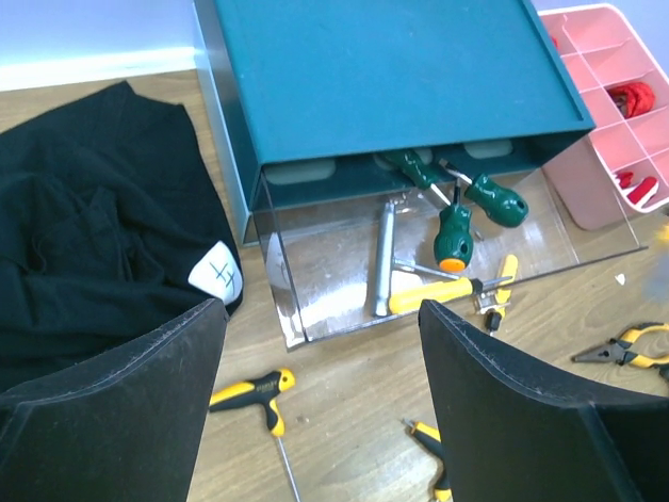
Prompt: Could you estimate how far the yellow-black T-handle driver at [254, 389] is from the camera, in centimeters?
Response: around 36.3 cm

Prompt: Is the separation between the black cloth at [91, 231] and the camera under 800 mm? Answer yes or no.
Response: yes

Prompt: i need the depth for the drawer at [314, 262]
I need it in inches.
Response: around 14.2 in

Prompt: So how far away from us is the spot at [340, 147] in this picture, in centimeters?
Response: around 29.9 cm

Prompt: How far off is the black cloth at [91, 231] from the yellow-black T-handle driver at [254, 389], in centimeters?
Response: around 18.6 cm

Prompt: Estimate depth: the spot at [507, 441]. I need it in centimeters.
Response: around 7.2 cm

